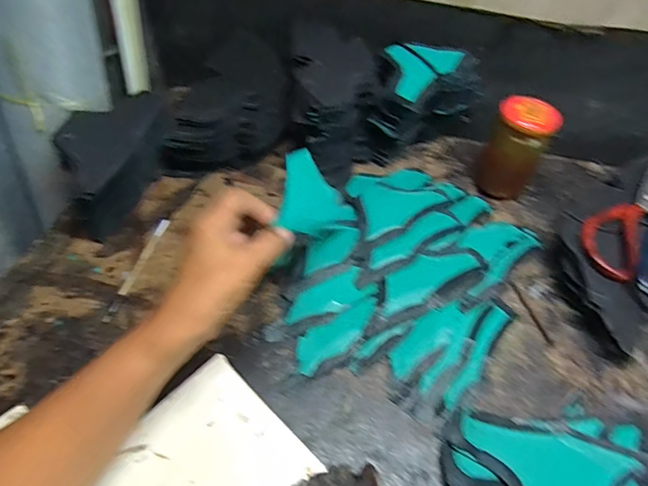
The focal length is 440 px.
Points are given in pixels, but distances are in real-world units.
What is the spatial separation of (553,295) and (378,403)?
22.4cm

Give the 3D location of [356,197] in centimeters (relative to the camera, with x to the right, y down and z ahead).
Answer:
(3.8, -5.3, 51.7)

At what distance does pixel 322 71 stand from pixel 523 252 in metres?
0.31

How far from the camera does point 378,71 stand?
0.54 metres

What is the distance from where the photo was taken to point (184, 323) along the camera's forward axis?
29.2 cm

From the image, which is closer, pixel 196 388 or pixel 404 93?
pixel 196 388

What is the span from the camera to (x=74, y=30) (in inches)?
18.76

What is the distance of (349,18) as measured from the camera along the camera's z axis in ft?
1.89

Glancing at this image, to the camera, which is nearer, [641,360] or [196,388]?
[196,388]

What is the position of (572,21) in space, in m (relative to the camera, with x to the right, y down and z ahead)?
(0.289, -0.257, 0.510)

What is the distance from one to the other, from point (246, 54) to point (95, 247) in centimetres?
31.7

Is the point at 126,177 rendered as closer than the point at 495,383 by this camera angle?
No

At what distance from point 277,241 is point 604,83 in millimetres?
493

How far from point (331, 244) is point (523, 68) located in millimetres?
350

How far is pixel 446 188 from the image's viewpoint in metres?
0.54

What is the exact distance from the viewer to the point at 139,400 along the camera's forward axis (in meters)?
0.29

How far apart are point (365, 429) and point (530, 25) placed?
0.50 m

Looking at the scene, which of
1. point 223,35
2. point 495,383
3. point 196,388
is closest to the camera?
point 196,388

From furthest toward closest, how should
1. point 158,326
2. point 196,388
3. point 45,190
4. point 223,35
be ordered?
point 223,35 > point 45,190 > point 196,388 > point 158,326

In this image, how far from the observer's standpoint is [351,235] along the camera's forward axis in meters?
0.47

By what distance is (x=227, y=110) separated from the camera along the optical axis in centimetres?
53.1

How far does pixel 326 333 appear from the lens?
41.7 cm

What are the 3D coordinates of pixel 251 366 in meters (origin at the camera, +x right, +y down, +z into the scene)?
(-0.067, 0.113, 0.403)
